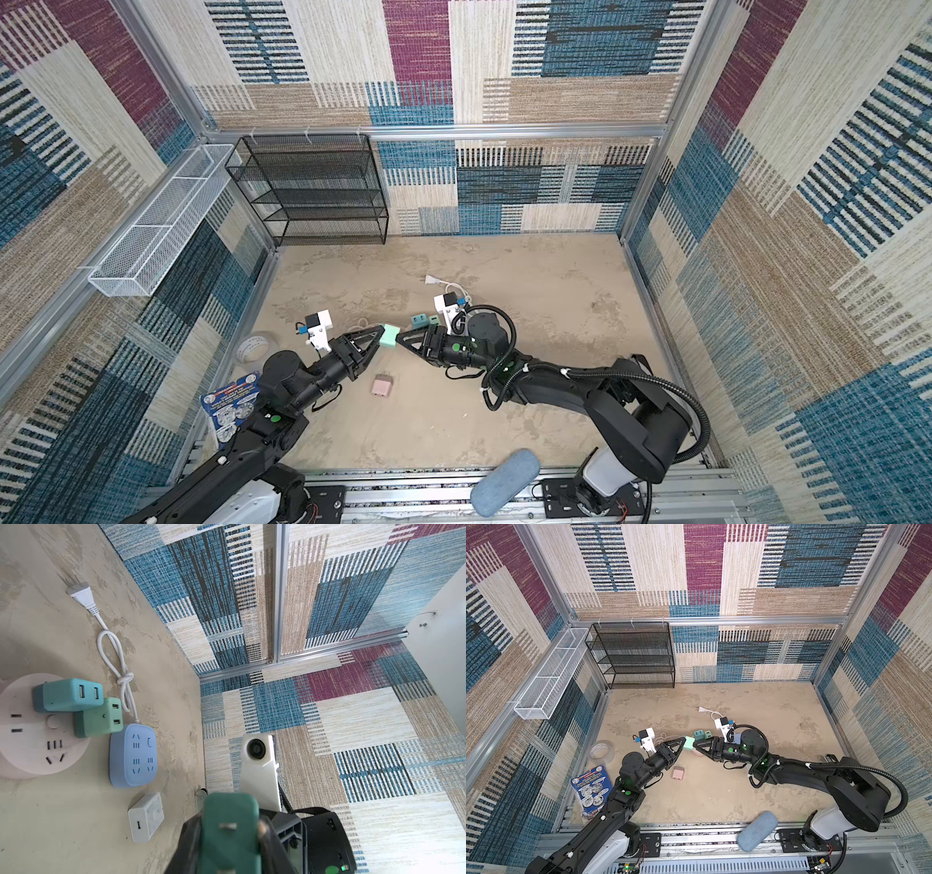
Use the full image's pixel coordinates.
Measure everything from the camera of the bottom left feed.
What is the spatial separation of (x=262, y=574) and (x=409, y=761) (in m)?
0.771

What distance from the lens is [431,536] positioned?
0.505m

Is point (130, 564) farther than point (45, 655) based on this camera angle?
Yes

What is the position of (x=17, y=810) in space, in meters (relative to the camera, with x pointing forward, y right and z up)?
(0.192, -0.212, -0.102)

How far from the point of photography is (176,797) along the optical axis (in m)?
0.515

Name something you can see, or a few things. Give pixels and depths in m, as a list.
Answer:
- green charger (98, 718): 0.228 m
- blue power strip (133, 756): 0.326 m
- teal charger (68, 695): 0.187 m
- white two-pin plug (82, 595): 0.289 m
- round pink socket hub (22, 742): 0.181 m
- small white adapter (145, 816): 0.333 m

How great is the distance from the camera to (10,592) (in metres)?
0.211

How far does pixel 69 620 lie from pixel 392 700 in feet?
3.293

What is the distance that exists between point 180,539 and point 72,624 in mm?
320

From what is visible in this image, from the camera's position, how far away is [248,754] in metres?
0.220

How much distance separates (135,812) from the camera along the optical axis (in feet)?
1.095

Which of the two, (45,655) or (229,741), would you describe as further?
(229,741)

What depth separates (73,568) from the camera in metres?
0.302

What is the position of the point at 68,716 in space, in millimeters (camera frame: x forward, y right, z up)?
(227, -192, -20)

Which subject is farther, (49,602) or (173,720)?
(173,720)

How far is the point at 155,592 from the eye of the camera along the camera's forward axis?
0.558 metres

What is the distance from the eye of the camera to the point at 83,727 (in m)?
0.229

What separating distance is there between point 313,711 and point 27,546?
86.5cm
